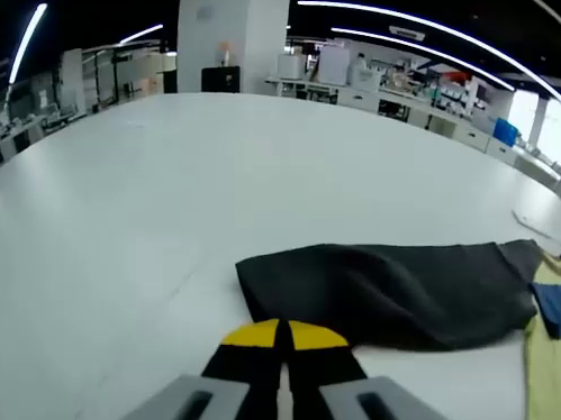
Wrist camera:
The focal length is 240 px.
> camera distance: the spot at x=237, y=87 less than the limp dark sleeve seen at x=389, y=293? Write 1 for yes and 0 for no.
0
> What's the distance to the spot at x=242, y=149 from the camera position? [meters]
0.411 meters.
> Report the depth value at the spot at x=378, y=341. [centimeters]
13.6 centimeters.
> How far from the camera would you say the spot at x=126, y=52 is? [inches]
146.1 inches.
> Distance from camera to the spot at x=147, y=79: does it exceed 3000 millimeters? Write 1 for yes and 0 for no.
1
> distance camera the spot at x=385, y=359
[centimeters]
12.4 centimeters.
